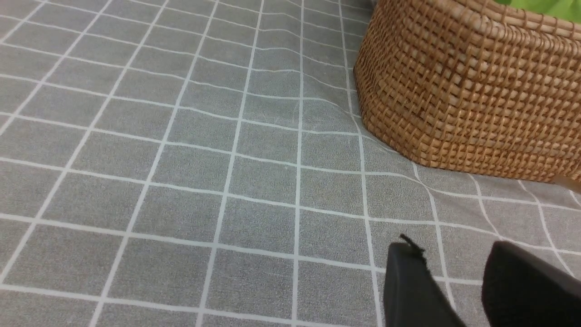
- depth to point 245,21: 43cm
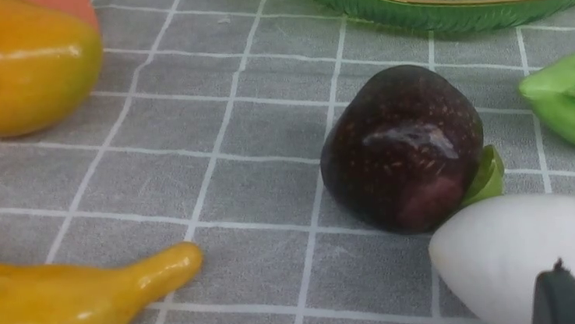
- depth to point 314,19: 39cm
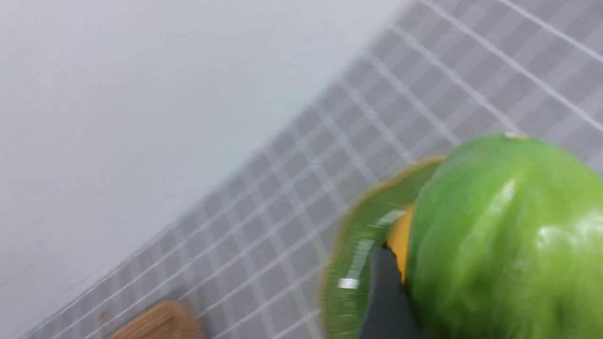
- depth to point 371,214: 42cm
